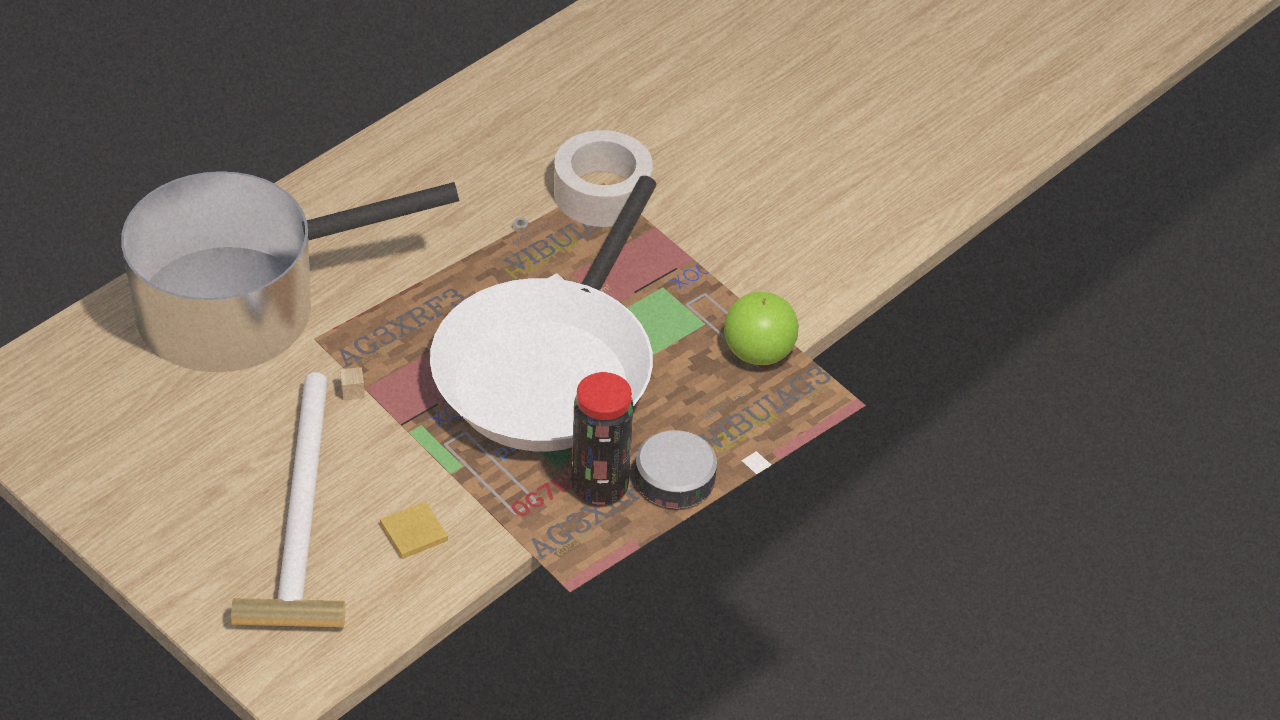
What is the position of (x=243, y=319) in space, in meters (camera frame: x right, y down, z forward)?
(-0.423, -0.043, 2.645)

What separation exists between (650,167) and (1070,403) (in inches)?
43.37

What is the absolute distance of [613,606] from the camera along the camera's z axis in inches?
135.18

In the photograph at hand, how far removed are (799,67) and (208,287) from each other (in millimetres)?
802

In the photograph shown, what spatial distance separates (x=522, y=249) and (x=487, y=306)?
13.1 cm

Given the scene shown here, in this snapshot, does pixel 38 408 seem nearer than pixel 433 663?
Yes

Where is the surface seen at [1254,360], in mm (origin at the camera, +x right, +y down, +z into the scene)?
(944, 1, 3811)

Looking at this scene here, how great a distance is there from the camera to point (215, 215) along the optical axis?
278.9 cm

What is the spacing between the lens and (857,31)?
314.4 cm

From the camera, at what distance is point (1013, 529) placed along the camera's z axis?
3559mm

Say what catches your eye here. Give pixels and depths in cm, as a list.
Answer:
- pan (541, 347): 273.7 cm

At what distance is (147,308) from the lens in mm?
2661

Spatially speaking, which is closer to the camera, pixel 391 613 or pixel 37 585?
pixel 391 613

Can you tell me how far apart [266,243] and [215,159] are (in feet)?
4.119

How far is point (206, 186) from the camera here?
2.757 m

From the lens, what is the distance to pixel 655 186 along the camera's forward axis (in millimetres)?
2834

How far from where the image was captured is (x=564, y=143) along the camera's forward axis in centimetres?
290.2

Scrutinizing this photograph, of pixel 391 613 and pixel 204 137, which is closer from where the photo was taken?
pixel 391 613
